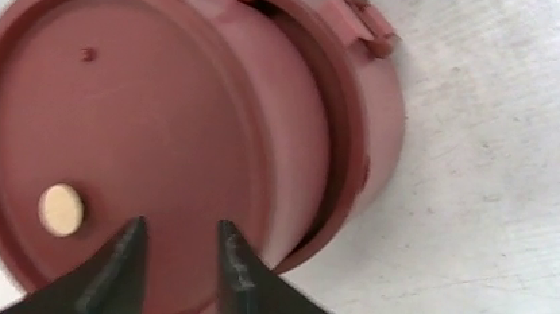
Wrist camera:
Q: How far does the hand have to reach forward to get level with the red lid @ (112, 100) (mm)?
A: Close to 67 mm.
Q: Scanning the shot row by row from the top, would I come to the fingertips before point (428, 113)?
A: No.
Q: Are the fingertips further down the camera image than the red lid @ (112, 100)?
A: Yes.
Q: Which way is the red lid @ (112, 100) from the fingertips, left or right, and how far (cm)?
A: Probably 3 cm to the left.
